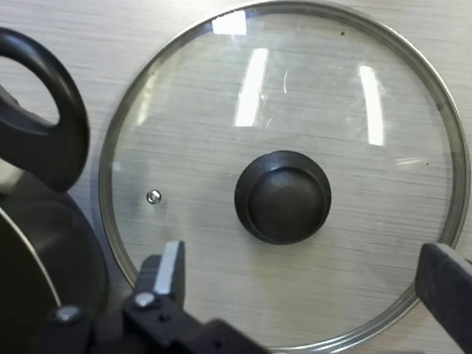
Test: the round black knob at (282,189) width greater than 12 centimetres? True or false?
false
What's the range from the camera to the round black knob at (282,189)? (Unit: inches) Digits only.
9
